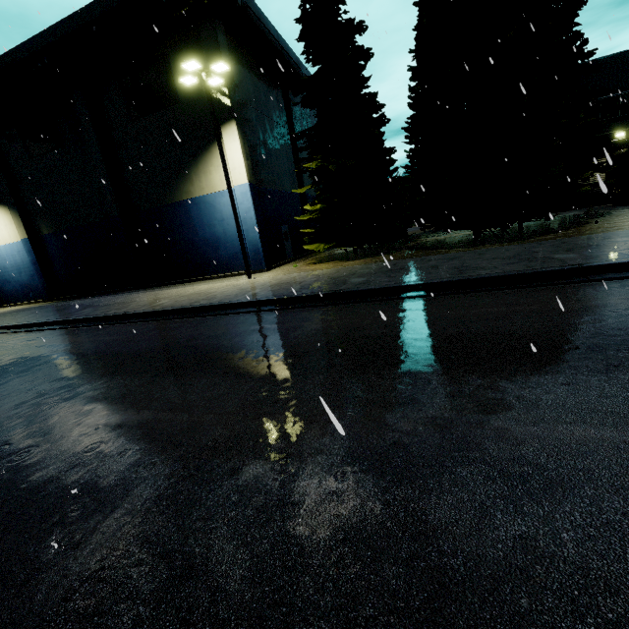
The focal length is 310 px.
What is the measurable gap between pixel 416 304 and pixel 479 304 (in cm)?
133

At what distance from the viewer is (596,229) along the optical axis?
1311cm

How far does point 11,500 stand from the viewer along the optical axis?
10.3 ft

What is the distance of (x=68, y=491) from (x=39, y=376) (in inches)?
207

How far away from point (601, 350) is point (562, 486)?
2.64 m

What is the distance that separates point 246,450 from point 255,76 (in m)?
25.1

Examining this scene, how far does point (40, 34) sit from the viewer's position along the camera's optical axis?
18.8 m

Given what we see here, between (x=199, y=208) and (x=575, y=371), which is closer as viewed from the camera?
(x=575, y=371)

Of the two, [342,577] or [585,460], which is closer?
[342,577]

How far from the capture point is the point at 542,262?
812cm

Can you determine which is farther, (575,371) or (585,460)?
(575,371)

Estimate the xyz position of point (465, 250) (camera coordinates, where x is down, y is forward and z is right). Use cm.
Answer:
(-282, 1380, 662)

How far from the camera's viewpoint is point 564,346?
424 cm

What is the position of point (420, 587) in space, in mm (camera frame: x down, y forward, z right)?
(1571, 1812, 609)

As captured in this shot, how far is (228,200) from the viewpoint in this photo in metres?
19.3

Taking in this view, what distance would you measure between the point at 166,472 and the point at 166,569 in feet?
3.60

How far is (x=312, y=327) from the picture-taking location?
7.02m

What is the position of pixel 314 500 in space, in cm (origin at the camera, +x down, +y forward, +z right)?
(149, 252, 0)

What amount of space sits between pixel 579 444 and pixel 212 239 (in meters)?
20.8

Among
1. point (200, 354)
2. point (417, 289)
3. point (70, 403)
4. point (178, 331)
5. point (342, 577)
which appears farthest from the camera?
point (178, 331)

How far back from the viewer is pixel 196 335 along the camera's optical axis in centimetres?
806

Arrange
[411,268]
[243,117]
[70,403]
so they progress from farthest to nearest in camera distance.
[243,117] → [411,268] → [70,403]

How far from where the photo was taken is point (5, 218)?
2572 cm
